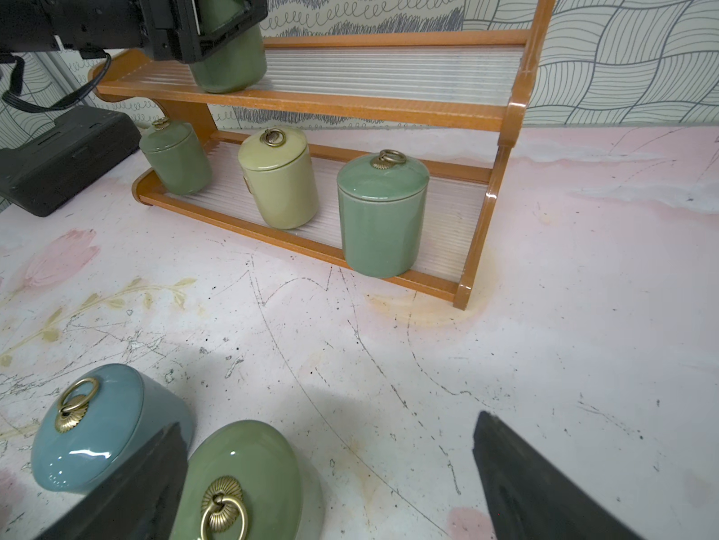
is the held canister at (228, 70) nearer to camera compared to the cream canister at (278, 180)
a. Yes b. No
a
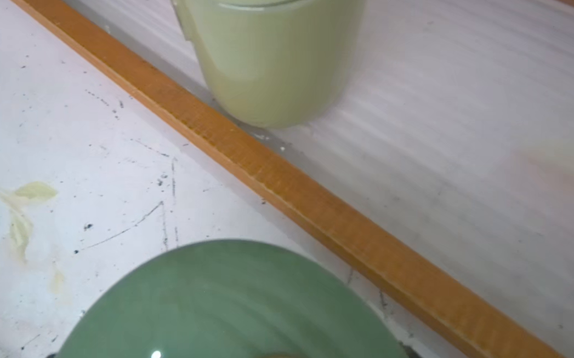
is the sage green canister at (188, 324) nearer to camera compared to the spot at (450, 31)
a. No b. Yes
b
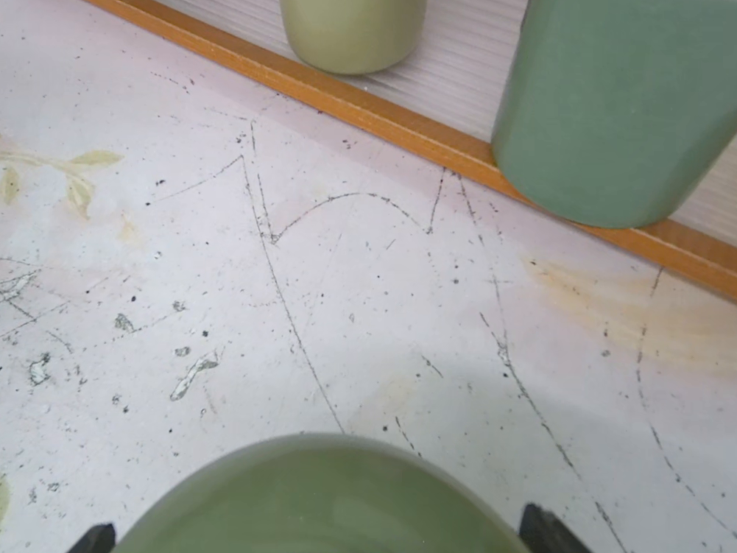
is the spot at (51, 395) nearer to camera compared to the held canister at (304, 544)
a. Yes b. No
b
